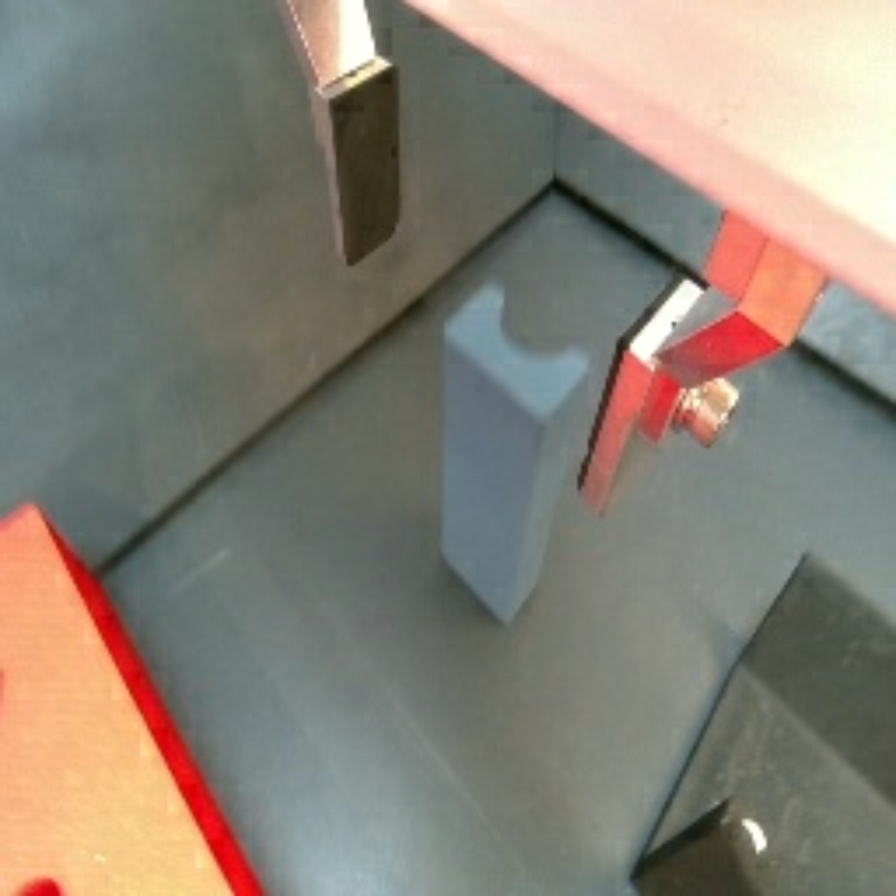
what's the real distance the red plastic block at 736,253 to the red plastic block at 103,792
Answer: Looks like 7.2 inches.
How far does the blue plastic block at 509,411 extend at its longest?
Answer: Roughly 3.9 inches at its longest.
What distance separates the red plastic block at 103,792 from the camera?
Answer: Looks like 5.9 inches.
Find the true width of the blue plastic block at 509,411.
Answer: Somewhere near 1.8 inches.
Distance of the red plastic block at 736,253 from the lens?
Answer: It's 3.6 inches away.
